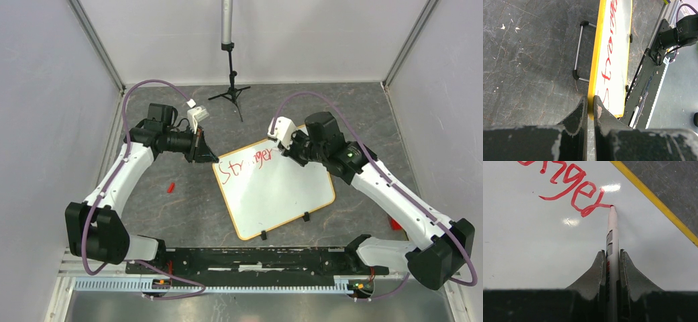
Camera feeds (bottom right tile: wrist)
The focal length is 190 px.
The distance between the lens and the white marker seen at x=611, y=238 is 14.4 centimeters.
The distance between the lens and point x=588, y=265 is 22.4 centimeters.
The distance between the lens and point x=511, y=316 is 3.4 centimeters.
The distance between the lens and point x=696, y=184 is 39.4 centimeters.
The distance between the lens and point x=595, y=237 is 20.2 centimeters.
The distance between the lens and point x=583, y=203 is 18.5 centimeters.
